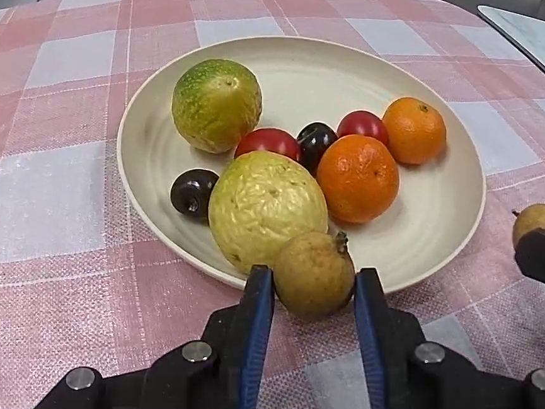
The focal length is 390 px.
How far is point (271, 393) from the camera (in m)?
0.131
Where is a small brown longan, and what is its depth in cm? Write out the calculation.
Position in the image: (315, 276)
Edge pixels: (303, 233), (325, 315)
Apparent span = sqrt((325 - 303)**2 + (315 - 233)**2) = 85 px
True span ~ 2.6 cm
Depth = focal length * true span / apparent span = 390 * 2.6 / 85 = 11.9 cm
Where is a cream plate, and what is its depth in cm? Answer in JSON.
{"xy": [425, 224], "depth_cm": 19.8}
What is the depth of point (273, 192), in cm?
13.6
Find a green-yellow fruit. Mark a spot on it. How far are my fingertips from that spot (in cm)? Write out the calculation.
Where the fingertips would meet: pixel (313, 278), depth ~ 13.1 cm
Green-yellow fruit: pixel (217, 106), depth ~ 17.3 cm
Forward = object depth - fingertip depth = 17.3 - 13.1 = 4.2 cm
Right of the fingertips ~ -4.4 cm
Down from the fingertips ~ -6.8 cm
Straight-line distance = sqrt(forward**2 + right**2 + down**2) = sqrt(4.2**2 + (-4.4)**2 + (-6.8)**2) = 9.1 cm
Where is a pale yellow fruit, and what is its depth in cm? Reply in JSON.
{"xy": [268, 208], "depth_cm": 13.3}
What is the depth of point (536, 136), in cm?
29.1
